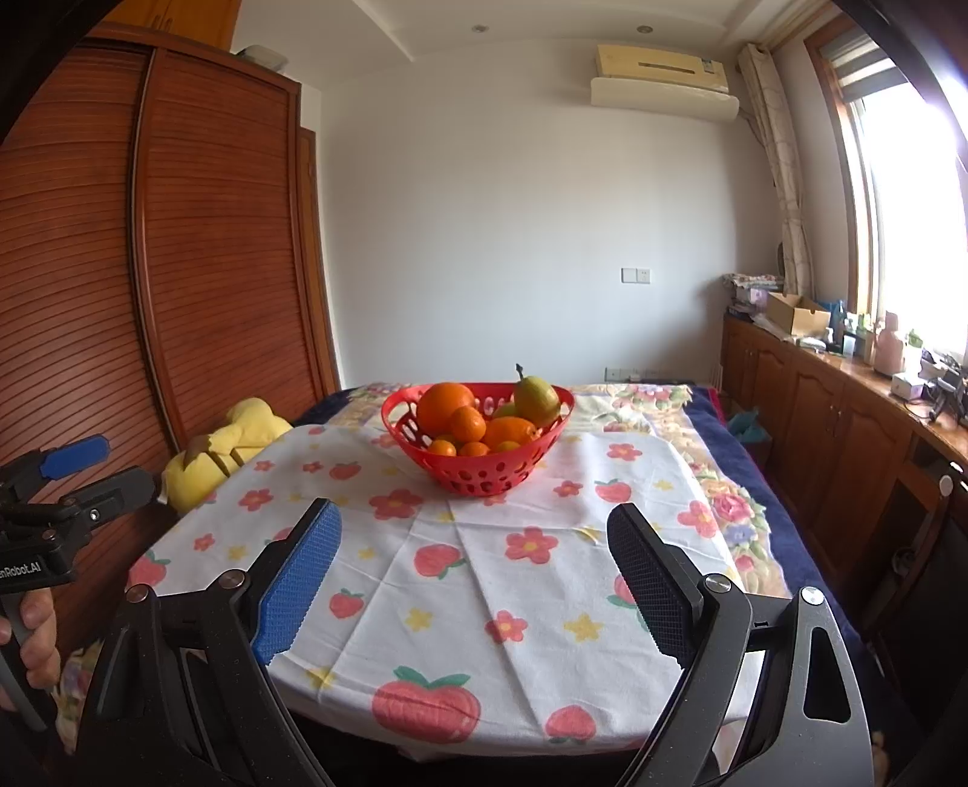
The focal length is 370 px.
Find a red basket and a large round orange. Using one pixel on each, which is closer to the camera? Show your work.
Red basket: pixel (492, 474), depth ≈ 40.0 cm
Large round orange: pixel (438, 402), depth ≈ 48.5 cm
Comparison: 40.0 < 48.5
Closer to the camera: red basket
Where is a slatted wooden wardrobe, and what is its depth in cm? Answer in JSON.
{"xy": [173, 252], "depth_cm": 68.6}
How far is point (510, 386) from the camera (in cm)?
57.1
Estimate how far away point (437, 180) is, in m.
1.922
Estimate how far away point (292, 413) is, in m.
1.263
